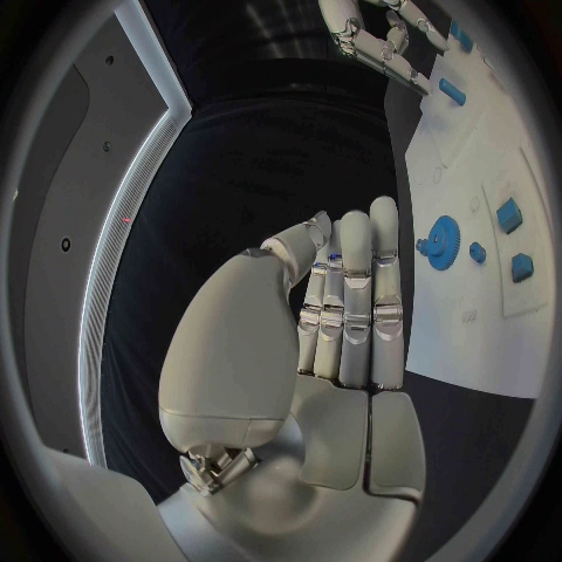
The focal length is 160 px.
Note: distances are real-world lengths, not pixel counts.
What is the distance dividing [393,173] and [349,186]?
10.55 inches

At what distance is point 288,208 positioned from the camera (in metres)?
0.642

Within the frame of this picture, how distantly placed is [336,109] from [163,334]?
137.9 centimetres

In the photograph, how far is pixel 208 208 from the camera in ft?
2.285

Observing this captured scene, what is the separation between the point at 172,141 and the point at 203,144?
0.374 meters

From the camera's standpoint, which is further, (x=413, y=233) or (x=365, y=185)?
(x=365, y=185)

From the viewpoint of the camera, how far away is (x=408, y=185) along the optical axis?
0.842 ft

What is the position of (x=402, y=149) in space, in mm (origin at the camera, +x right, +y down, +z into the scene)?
(297, -258, 275)

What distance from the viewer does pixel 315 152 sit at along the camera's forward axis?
679 millimetres

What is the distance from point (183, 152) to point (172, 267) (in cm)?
69.7

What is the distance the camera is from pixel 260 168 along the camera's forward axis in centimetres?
70.5

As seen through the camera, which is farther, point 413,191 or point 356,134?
point 356,134

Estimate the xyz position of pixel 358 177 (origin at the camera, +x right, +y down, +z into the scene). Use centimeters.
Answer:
(35.0, -37.5, 62.5)

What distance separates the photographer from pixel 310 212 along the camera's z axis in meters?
0.627

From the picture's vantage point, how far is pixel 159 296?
0.641 metres

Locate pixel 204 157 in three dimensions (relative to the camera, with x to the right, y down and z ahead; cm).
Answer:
(-48.1, -59.0, 78.4)

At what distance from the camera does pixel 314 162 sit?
26.37 inches

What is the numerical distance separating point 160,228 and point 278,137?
0.772 metres

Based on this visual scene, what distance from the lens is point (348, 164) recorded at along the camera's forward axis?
64.3cm

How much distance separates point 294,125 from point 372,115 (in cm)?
51.9

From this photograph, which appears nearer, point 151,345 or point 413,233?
point 413,233
